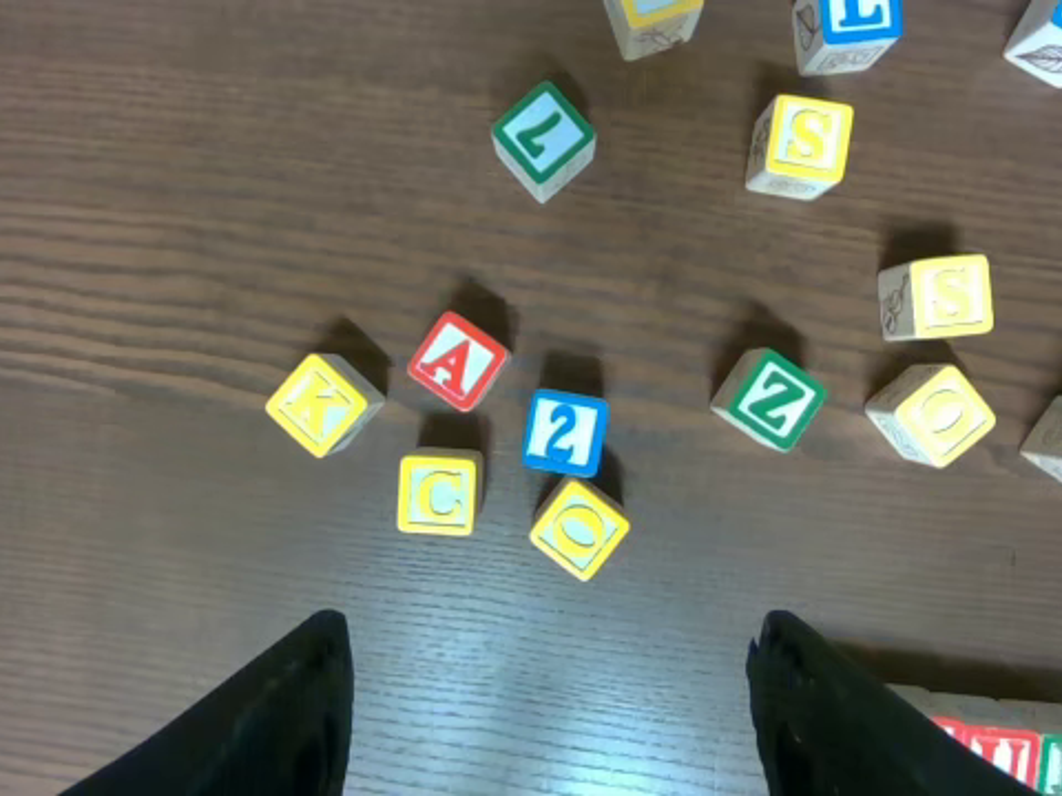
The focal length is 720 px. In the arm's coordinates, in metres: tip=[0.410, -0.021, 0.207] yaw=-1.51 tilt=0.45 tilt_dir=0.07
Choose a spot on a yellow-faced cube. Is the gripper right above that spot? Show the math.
Yellow-faced cube: at (580, 527)
Where the gripper would land: (542, 473)
Gap right in the picture ≈ 0.015 m
Gap up in the picture ≈ -0.018 m
Picture right, in the arm's axes = (cos(yaw), sin(yaw)) = (cos(-1.51), sin(-1.51)) = (0.061, -0.998)
Picture up, in the arm's axes = (-sin(yaw), cos(yaw)) = (0.998, 0.061)
Move = gap right · picture right + gap up · picture up = 0.015 · (0.061, -0.998) + (-0.018) · (0.998, 0.061) = (-0.017, -0.016) m
Goal = tip + move = (0.410, -0.021) + (-0.017, -0.016) = (0.393, -0.037) m
Length of the move = √((-0.017)² + (-0.016)²) = 0.023 m
Lined up (within 0.02 m)? 0.023 ≥ 0.02, so no
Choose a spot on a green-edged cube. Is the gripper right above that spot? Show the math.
Green-edged cube: at (768, 401)
Where the gripper would land: (542, 473)
Gap right in the picture ≈ 0.086 m
Gap up in the picture ≈ 0.033 m
Picture right, in the arm's axes = (cos(yaw), sin(yaw)) = (cos(-1.51), sin(-1.51)) = (0.061, -0.998)
Picture up, in the arm's axes = (-sin(yaw), cos(yaw)) = (0.998, 0.061)
Move = gap right · picture right + gap up · picture up = 0.086 · (0.061, -0.998) + 0.033 · (0.998, 0.061) = (0.038, -0.084) m
Goal = tip + move = (0.410, -0.021) + (0.038, -0.084) = (0.448, -0.105) m
Length of the move = √(0.038² + (-0.084)²) = 0.092 m
Lined up (within 0.02 m)? 0.092 ≥ 0.02, so no
